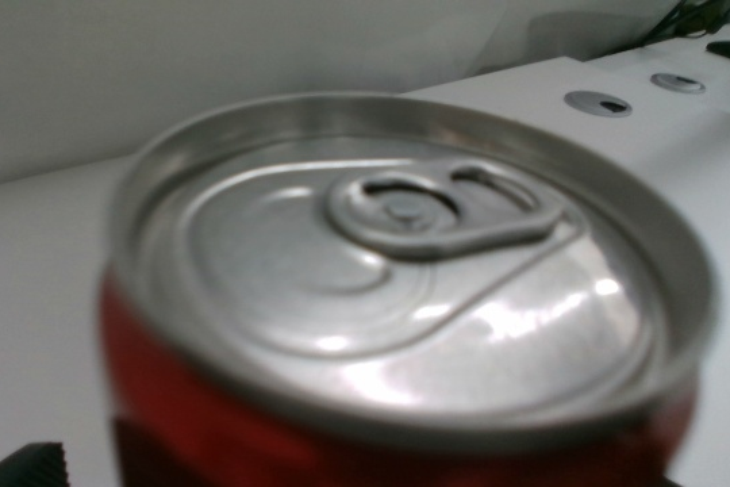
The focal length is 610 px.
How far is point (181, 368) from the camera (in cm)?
21.6
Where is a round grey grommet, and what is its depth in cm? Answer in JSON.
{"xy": [599, 103], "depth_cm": 50.0}
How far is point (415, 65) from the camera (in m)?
0.52
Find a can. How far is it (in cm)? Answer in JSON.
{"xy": [500, 363], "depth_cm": 22.8}
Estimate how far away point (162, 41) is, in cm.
33.7
